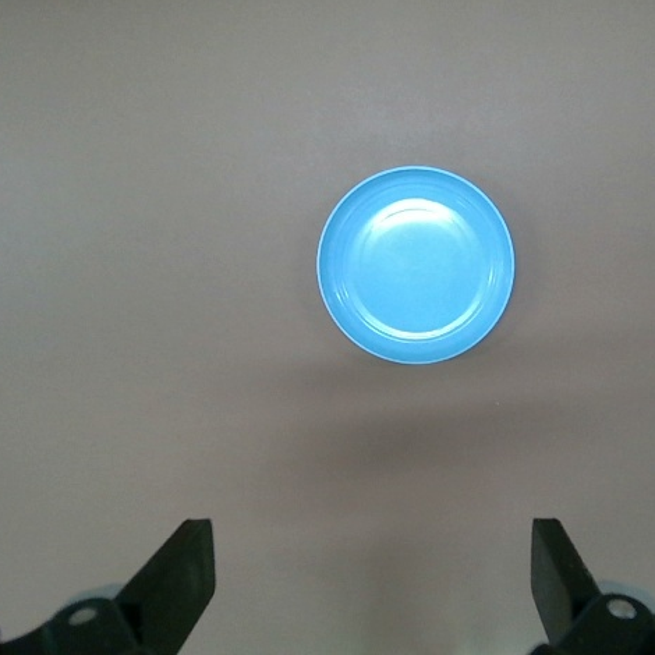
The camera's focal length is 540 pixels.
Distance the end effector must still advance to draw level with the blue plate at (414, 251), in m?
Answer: around 0.404m
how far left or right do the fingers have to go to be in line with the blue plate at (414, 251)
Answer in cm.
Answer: right: 1.6cm
